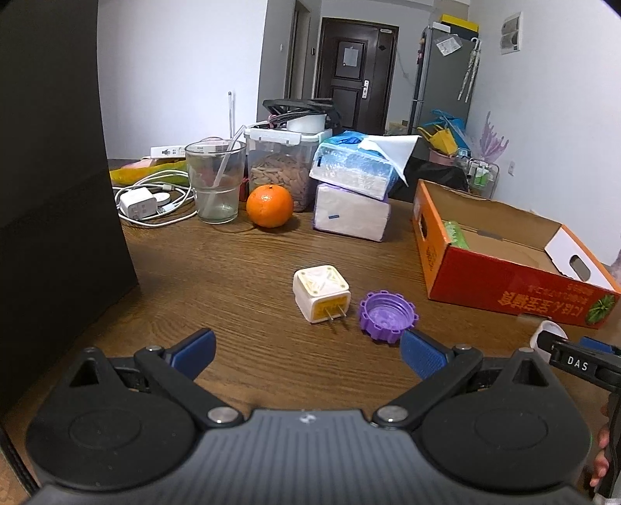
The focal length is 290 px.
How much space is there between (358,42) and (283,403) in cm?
481.3

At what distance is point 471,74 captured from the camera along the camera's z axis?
2.100 metres

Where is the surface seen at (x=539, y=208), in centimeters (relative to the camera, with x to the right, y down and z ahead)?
(120.8, -26.8, 115.4)

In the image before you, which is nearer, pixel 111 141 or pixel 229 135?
pixel 229 135

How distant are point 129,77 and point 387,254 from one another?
3.463 metres

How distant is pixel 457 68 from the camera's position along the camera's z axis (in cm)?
211.5

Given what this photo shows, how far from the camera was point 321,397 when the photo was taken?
0.199 metres

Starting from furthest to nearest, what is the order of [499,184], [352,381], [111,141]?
1. [111,141]
2. [499,184]
3. [352,381]

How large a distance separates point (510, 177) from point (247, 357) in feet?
6.421

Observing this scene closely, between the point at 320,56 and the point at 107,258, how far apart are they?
186.26 inches

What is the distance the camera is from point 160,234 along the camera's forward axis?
14.38 inches

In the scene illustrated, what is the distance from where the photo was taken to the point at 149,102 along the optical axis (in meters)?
2.428

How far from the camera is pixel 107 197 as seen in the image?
21.5 cm

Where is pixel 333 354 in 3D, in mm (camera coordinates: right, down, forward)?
(20, 80, 235)

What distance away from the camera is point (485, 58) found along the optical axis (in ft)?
5.947

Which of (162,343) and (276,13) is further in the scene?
(276,13)

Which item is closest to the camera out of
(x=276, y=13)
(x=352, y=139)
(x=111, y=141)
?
(x=352, y=139)

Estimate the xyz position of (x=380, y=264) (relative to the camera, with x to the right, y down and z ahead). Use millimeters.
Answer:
(88, 7, 354)

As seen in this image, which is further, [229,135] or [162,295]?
[229,135]

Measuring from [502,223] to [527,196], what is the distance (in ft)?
4.110

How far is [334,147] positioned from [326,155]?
0.054ft

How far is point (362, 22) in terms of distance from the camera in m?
3.270

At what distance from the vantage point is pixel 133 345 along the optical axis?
0.213 m
